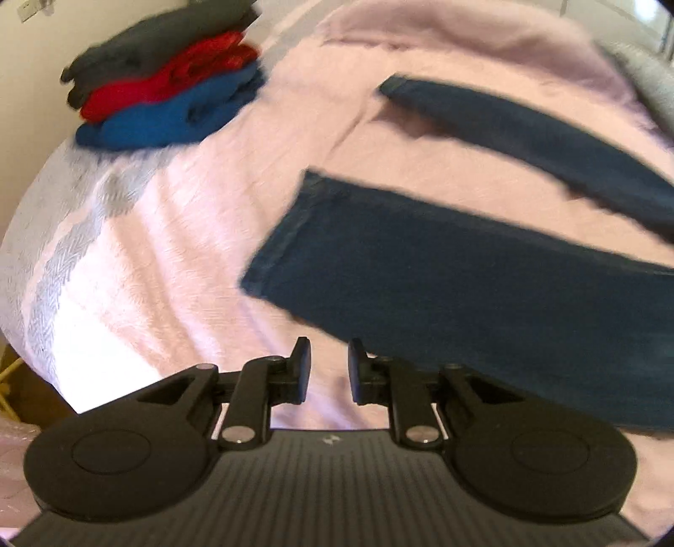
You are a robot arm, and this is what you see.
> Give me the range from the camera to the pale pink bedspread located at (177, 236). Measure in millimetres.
Roughly 256 millimetres.
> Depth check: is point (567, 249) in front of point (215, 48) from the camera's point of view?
yep
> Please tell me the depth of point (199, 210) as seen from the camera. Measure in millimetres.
Estimated at 273 millimetres.
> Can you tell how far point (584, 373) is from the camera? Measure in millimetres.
The camera is 187 millimetres from point (584, 373).
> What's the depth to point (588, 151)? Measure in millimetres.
Estimated at 291 millimetres.
